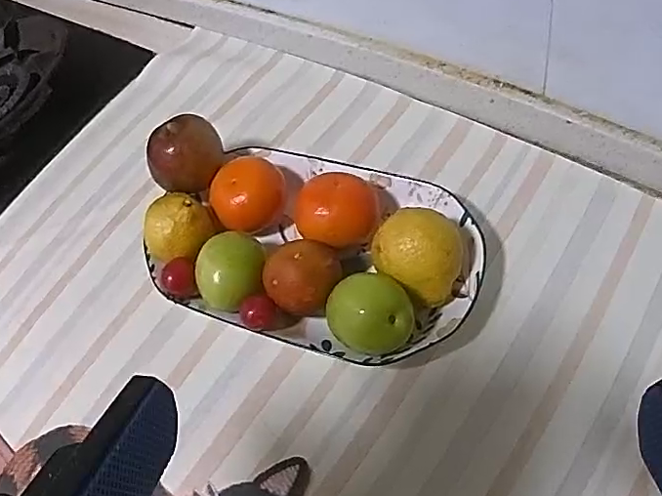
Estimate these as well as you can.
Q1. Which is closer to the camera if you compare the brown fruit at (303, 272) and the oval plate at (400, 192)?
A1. The closer one is the brown fruit.

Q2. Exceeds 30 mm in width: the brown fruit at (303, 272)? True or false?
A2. True

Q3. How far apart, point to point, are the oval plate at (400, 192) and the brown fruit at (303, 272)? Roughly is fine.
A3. Straight line: 0.12 m.

